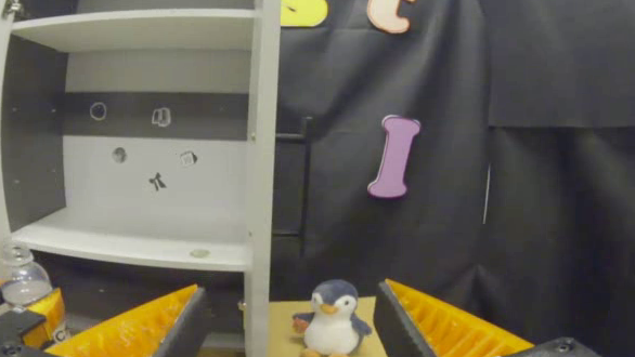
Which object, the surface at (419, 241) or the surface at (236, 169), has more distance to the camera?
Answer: The surface at (419, 241)
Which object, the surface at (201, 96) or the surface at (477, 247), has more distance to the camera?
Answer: The surface at (477, 247)
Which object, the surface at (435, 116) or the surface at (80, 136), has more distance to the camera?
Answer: The surface at (435, 116)
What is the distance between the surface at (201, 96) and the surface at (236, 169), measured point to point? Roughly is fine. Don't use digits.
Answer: Two hundred eight millimetres
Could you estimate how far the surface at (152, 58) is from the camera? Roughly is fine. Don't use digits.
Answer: Six hundred ninety-five millimetres
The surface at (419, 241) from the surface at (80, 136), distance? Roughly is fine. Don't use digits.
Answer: One thousand one hundred forty-four millimetres
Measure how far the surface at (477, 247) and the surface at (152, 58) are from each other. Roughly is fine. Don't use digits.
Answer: One thousand three hundred eleven millimetres
